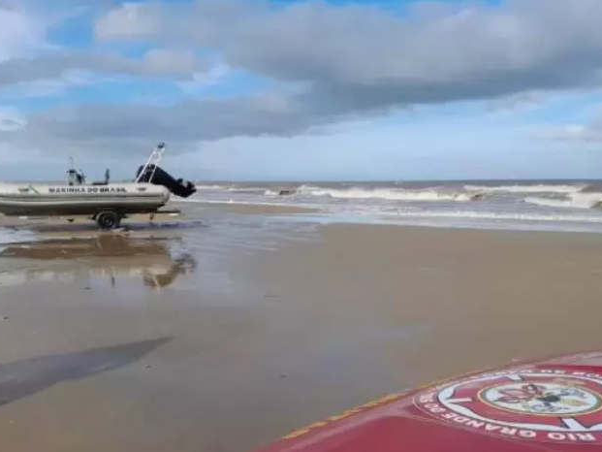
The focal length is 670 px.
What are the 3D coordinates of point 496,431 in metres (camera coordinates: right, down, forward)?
(0.59, 0.62, 2.02)

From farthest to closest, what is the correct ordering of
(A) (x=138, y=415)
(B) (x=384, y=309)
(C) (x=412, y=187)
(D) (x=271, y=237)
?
1. (C) (x=412, y=187)
2. (D) (x=271, y=237)
3. (B) (x=384, y=309)
4. (A) (x=138, y=415)

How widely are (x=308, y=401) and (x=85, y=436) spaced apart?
1.33 m

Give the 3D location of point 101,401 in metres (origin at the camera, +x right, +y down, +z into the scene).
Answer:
(-1.26, 1.10, 4.23)

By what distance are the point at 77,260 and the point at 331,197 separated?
33252 millimetres

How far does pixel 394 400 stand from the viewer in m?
2.55

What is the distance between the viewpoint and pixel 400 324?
20.6 feet

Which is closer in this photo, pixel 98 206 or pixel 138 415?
pixel 138 415

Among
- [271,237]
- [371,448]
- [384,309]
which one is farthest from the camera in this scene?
[271,237]

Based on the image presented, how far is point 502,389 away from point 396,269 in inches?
291

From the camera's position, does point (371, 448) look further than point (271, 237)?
No

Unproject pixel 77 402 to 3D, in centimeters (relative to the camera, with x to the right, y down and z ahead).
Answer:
(-140, 110, 421)

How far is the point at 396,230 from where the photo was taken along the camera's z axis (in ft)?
53.8

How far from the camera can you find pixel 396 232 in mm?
15854

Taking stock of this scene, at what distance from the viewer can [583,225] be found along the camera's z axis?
17.6m

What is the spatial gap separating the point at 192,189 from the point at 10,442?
49.4 feet

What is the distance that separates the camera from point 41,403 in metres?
4.16

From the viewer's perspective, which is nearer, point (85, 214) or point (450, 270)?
point (450, 270)

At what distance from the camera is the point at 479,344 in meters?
5.49

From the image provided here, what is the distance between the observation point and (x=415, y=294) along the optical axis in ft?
25.5

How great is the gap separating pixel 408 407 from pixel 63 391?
2849 millimetres

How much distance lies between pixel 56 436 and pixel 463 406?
2.41 meters

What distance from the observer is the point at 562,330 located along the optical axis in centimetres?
596
